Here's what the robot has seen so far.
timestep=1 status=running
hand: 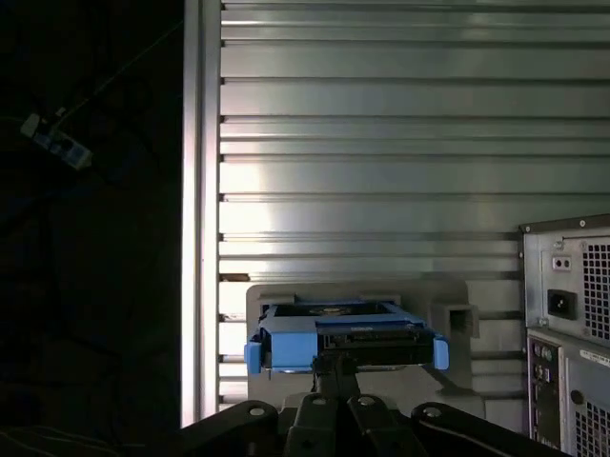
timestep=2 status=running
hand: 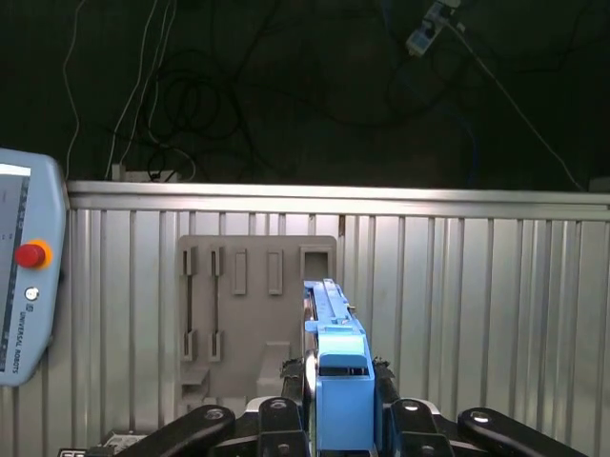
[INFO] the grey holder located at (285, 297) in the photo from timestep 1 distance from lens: 0.34 m
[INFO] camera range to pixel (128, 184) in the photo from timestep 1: 1.19 m
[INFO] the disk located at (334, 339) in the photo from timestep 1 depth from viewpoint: 0.22 m
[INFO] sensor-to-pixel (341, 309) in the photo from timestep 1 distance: 0.31 m
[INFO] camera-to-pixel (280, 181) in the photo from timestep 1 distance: 0.38 m
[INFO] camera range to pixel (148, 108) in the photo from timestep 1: 1.21 m
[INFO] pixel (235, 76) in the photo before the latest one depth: 0.38 m
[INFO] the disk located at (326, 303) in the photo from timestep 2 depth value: 0.20 m
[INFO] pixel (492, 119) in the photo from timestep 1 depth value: 0.38 m
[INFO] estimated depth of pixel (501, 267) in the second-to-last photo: 0.38 m
